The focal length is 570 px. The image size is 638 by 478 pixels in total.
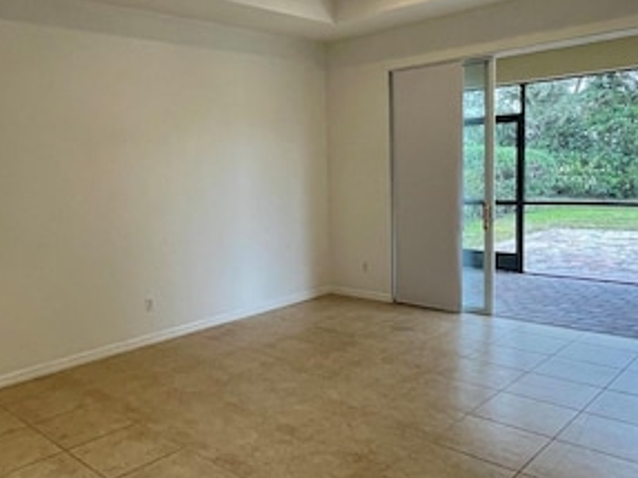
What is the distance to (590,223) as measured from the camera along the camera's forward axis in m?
9.83

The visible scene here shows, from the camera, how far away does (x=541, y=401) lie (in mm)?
3748

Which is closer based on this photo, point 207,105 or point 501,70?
point 207,105

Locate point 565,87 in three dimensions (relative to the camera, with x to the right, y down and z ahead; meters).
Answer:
(3.82, -2.45, 9.81)

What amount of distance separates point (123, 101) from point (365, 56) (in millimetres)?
2754

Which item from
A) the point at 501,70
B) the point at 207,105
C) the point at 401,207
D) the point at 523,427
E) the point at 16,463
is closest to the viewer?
the point at 16,463

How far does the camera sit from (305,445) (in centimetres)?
309

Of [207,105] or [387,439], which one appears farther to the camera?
[207,105]

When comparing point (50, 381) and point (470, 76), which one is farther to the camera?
point (470, 76)

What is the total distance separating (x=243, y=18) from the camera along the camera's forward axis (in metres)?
5.00

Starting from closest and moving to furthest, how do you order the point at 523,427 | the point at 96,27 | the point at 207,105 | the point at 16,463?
the point at 16,463, the point at 523,427, the point at 96,27, the point at 207,105

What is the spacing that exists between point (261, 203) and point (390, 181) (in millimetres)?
1380

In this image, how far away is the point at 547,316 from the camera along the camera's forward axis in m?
5.76

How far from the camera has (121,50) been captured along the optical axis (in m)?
4.34

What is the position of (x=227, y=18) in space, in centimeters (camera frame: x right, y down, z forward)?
(-86, -197, 496)

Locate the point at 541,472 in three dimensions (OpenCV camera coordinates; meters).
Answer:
(1.01, 1.10, 2.90)

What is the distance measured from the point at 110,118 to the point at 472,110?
337 cm

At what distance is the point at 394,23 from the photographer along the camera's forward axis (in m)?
5.60

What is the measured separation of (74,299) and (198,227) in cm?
134

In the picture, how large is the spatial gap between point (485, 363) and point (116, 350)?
2.87 meters

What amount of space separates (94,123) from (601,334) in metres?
4.53

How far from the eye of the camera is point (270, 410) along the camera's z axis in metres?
3.52

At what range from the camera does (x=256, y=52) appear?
219 inches
